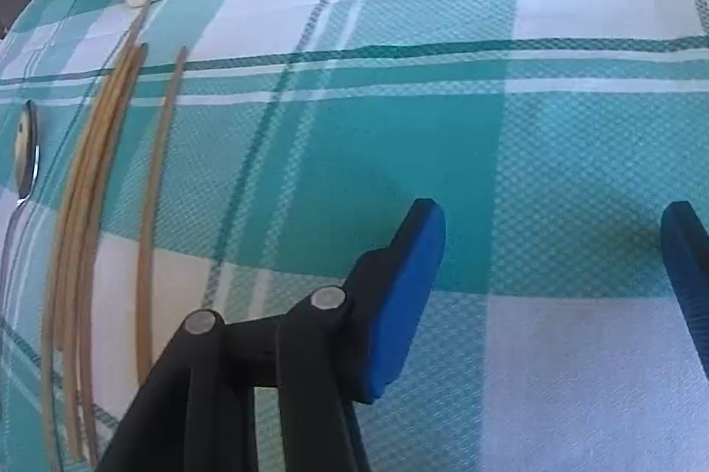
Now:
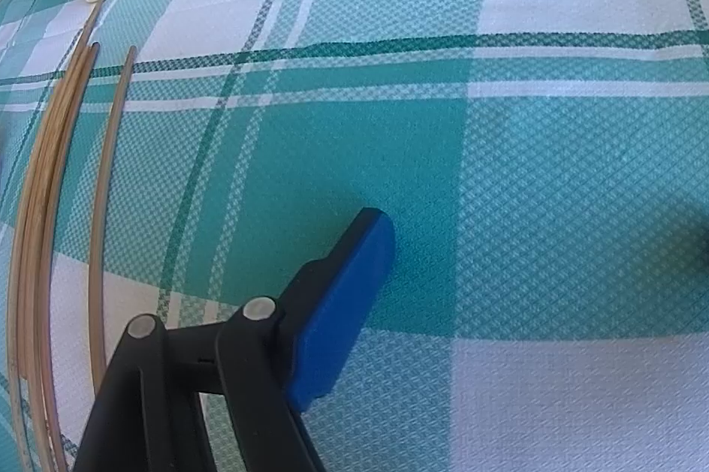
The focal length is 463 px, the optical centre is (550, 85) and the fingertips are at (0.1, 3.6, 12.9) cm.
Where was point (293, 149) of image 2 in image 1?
[345, 137]
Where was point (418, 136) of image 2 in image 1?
[461, 125]
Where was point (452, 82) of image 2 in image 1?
[491, 80]
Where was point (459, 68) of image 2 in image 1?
[497, 68]
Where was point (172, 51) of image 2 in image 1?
[224, 51]
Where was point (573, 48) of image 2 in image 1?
[597, 51]
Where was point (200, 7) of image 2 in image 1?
[250, 13]
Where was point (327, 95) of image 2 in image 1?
[378, 91]
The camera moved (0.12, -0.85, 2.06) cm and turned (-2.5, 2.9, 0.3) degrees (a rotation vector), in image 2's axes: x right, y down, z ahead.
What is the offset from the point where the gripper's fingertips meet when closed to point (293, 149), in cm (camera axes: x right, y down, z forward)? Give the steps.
Match in image 1: (345, 137)
Lens distortion: too large to triangulate
Depth by eye ≈ 13.2 cm
Right of the camera ≈ -8.3 cm
Down from the camera ≈ 2.1 cm
Offset = (right, down, depth) − fingertips = (-8.3, 2.1, 13.2) − (0.1, 3.6, 12.9) = (-8.4, -1.5, 0.3) cm
Between the fingers? no
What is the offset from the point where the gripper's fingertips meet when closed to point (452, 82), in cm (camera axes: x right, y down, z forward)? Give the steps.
Match in image 1: (491, 80)
Lens distortion: small
Corrected for the turn = (491, 80) rotated by (2.5, -2.9, -0.3) degrees = (467, 60)
Shift in y = 60 − 82 = -22 px
Pixels from centre = 60 − 85 = -25 px
Depth = (focal length × move down − pixels from centre × move ahead) / shift = (463 × (-0.85) − (-25) × 2.06) / (-22) = (-393.55 − (-51.5)) / (-22) = -342.05 / (-22) = 15.5 cm
Right of the camera = (x − centre x) × depth / focal length = (452 − 550) × 15.5 / 463 = -3.3 cm
Down from the camera = (y − centre y) × depth / focal length = (82 − 85) × 15.5 / 463 = -0.1 cm
Offset = (right, down, depth) − fingertips = (-3.3, -0.1, 15.5) − (0.1, 3.6, 12.9) = (-3.4, -3.7, 2.6) cm
Between the fingers? no
